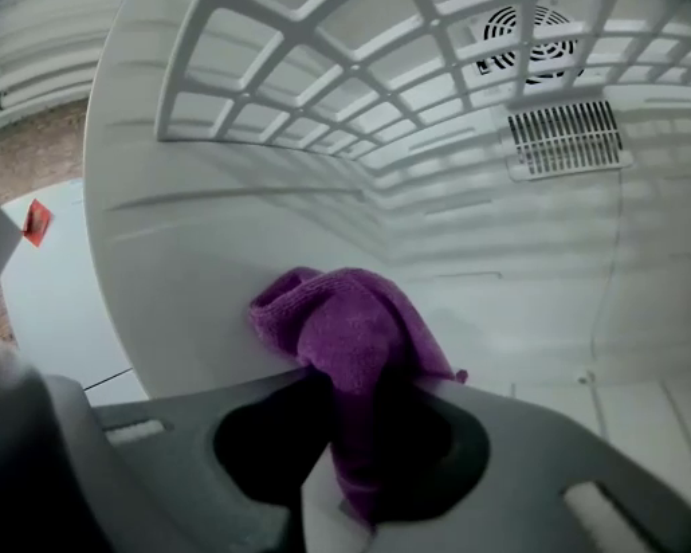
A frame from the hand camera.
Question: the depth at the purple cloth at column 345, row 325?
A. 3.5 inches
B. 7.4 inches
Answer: A

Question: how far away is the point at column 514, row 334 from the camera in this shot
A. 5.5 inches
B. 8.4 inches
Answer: A

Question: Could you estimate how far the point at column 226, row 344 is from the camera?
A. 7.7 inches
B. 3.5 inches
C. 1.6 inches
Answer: B

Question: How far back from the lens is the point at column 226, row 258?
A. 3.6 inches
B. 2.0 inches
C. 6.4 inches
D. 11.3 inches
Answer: A

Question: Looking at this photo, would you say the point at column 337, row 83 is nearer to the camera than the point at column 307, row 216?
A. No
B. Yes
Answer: B

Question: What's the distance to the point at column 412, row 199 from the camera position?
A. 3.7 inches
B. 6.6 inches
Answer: B

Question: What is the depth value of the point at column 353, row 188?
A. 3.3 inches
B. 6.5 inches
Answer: B

